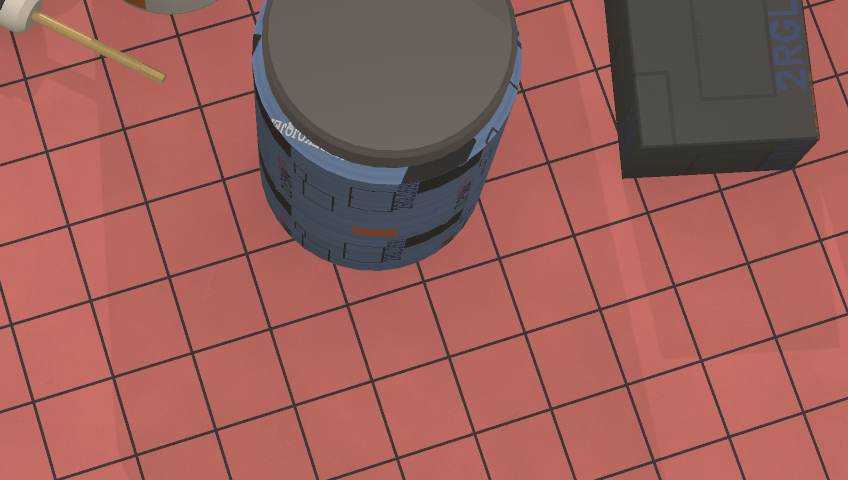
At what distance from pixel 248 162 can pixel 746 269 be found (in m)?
0.200

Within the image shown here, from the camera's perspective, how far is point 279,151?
0.635 metres

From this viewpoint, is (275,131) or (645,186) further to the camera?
(645,186)

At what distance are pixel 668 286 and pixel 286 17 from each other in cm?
22.0

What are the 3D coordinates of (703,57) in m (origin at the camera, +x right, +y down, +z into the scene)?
(0.106, -0.069, 0.721)

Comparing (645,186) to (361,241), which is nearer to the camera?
(361,241)

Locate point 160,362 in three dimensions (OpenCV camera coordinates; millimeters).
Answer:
(-101, 47, 725)

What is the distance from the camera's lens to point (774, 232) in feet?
2.470

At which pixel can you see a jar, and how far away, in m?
(380, 120), 0.594 m

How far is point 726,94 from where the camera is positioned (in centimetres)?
71.8

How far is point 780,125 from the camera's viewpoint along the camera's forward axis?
717 millimetres

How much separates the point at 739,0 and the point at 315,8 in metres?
0.201

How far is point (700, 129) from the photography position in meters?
0.714

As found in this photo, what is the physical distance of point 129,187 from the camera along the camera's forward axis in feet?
2.428

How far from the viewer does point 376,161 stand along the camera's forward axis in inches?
23.51

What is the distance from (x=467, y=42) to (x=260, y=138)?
10.1cm

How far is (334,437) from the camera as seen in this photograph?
72.2 centimetres
